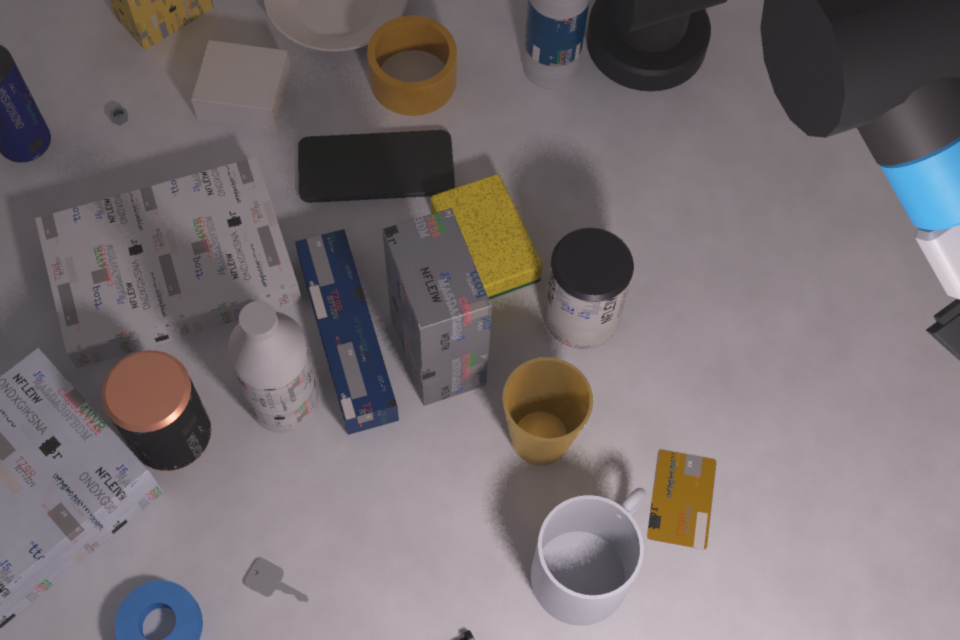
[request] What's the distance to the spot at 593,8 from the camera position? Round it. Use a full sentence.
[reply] The image puts the spot at 593,8 at a depth of 1.34 m.
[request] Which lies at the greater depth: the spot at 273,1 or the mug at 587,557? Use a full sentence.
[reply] Of the spot at 273,1 and the mug at 587,557, the one farther from the camera is the spot at 273,1.
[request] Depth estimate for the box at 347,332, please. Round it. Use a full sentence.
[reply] The camera's distance to the box at 347,332 comes out to 1.17 m.
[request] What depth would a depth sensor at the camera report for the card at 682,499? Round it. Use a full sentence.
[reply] The card at 682,499 sits 1.15 m from the camera.
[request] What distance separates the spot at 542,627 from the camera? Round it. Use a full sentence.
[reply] The camera's distance to the spot at 542,627 comes out to 1.09 m.
